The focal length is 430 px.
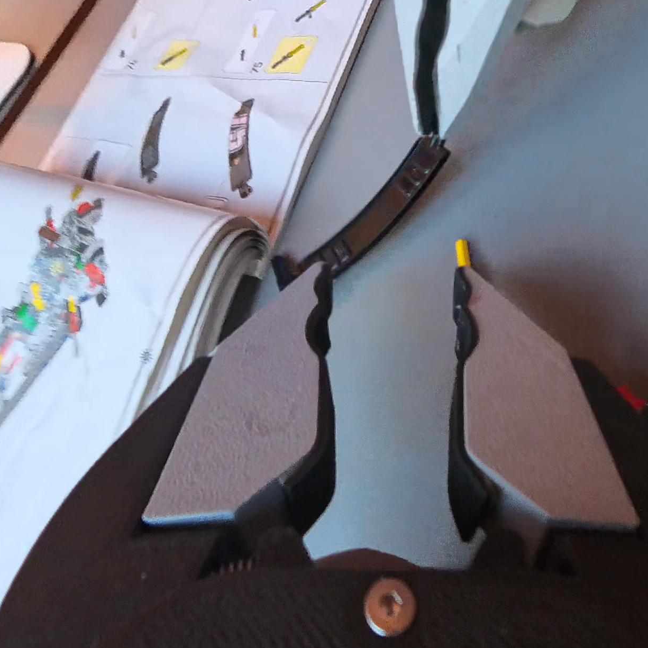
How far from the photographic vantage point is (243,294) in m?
0.219

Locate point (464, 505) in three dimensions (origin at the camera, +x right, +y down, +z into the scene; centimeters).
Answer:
(2.6, 3.2, 7.3)

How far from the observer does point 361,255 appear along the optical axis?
19.2cm

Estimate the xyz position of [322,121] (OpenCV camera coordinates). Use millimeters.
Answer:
(2, -110, 230)

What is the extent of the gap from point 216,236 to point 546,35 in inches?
7.59

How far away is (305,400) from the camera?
85 mm

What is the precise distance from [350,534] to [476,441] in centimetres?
10.8

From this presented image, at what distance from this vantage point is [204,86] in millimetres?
275

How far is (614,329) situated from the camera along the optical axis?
144mm

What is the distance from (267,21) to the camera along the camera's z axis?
278mm

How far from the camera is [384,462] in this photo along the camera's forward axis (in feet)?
0.541

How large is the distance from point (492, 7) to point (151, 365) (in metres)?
0.179

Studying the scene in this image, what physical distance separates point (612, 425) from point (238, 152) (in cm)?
23.2

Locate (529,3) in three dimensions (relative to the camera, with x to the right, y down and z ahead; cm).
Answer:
(7.6, -11.7, 14.1)

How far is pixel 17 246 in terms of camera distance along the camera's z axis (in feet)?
0.740

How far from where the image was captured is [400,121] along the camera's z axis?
215mm
